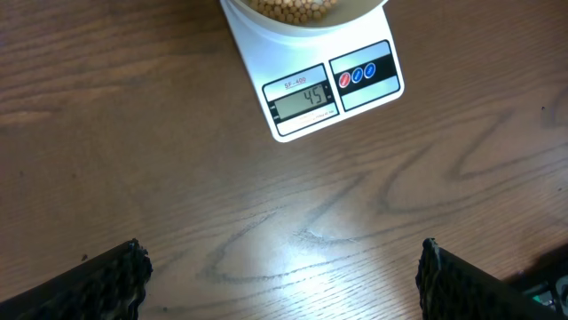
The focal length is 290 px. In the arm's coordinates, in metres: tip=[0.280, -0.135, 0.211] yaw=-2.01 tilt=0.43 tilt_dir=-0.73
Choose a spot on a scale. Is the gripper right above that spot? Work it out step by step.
Scale: at (326, 76)
Where the gripper would land: (259, 182)
Gap right in the picture ≈ 0.065 m
Gap up in the picture ≈ 0.111 m
Picture right, in the arm's axes = (cos(yaw), sin(yaw)) = (cos(-2.01), sin(-2.01)) = (-0.425, -0.905)
Picture up, in the arm's axes = (-sin(yaw), cos(yaw)) = (0.905, -0.425)
Move = gap right × picture right + gap up × picture up = 0.065 × (-0.425, -0.905) + 0.111 × (0.905, -0.425) = (0.073, -0.106) m
Target = tip + move = (0.280, -0.135) + (0.073, -0.106) = (0.353, -0.241) m
Distance to move = √(0.073² + (-0.106)²) = 0.129 m
Lined up (within 0.02 m)? 0.129 ≥ 0.02, so no
